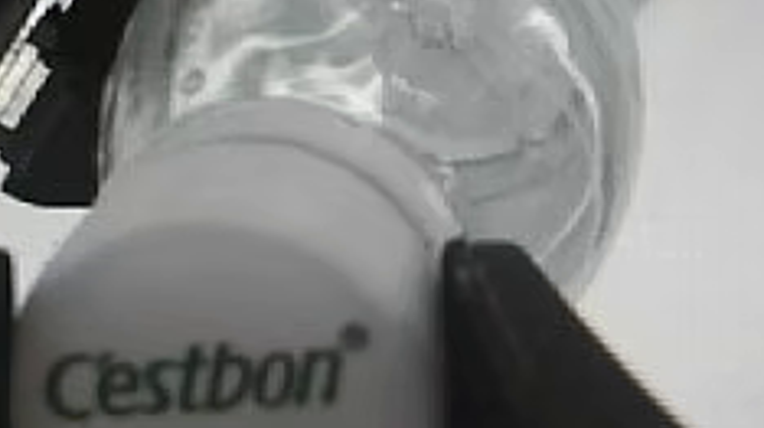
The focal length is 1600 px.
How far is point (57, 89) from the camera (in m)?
0.231
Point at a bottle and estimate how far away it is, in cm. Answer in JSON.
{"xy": [383, 66], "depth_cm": 14.7}
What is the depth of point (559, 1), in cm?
16.1
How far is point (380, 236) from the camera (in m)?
0.109
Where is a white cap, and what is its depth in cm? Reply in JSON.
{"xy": [230, 393], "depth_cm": 10.5}
